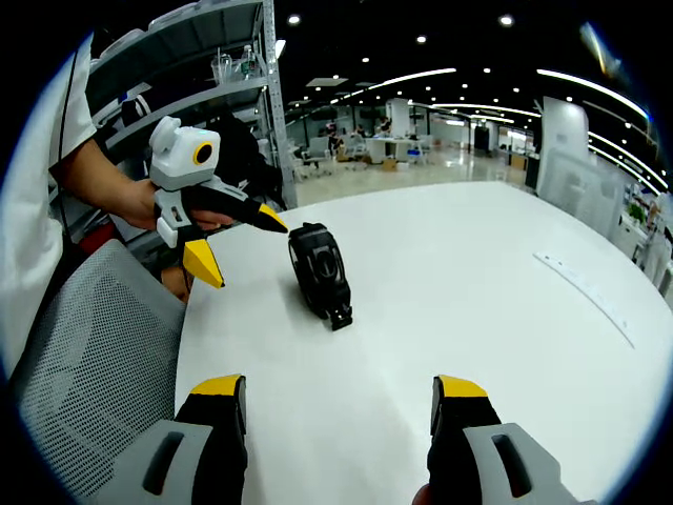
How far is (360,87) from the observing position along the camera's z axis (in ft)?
14.846

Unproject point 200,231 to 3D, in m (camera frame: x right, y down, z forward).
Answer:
(-0.128, -0.032, 0.174)

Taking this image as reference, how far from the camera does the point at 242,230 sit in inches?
19.67

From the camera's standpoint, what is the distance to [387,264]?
1.051ft

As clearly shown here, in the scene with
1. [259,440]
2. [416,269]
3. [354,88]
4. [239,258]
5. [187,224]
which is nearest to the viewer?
[259,440]

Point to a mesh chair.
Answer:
(96,348)

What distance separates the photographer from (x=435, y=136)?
15.354 ft

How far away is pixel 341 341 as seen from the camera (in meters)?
0.214

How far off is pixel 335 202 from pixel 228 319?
431mm

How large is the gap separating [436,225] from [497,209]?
0.786 feet

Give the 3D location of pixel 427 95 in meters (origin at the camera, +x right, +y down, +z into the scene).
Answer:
(2.332, -4.566, 4.294)

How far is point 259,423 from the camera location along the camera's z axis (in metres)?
0.141

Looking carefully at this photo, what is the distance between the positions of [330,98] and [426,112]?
2.568 meters

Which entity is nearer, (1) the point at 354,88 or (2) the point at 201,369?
(2) the point at 201,369

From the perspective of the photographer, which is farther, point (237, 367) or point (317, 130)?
point (317, 130)

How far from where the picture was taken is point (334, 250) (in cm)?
23.4

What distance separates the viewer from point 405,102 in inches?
169.06

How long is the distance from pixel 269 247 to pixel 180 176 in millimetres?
243
